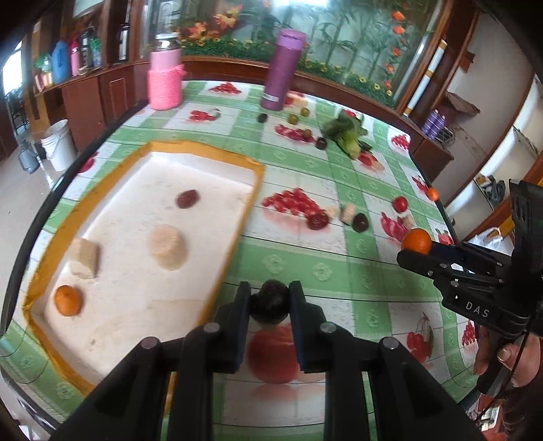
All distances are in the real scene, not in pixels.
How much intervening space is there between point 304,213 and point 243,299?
19.9 centimetres

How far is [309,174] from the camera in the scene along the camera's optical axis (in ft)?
1.08

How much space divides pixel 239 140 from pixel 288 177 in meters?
0.12

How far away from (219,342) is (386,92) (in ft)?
5.14

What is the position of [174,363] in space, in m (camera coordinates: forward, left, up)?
(0.061, 0.035, -0.049)

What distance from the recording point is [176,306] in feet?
0.57

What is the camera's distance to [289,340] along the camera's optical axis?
182 millimetres

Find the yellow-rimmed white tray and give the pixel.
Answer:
(235, 232)

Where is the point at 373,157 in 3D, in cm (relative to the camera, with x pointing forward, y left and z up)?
(44.5, -26.1, 18.8)

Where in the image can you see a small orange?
(68, 300)

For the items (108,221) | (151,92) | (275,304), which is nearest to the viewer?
(275,304)

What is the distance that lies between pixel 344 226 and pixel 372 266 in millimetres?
69

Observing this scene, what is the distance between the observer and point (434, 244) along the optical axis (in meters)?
0.16

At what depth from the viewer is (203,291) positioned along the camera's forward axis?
18.8 centimetres

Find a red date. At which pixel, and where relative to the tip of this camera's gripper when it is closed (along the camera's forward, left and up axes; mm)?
(187, 198), offset (99, 95, 76)

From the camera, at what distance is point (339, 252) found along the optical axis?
0.26 meters

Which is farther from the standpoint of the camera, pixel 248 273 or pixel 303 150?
pixel 303 150

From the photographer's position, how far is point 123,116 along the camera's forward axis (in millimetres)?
315

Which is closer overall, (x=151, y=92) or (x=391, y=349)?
(x=391, y=349)

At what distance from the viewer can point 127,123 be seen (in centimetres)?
31.3

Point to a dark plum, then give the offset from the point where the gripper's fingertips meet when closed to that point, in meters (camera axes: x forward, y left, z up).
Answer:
(270, 300), offset (-0.026, -0.002, 0.000)
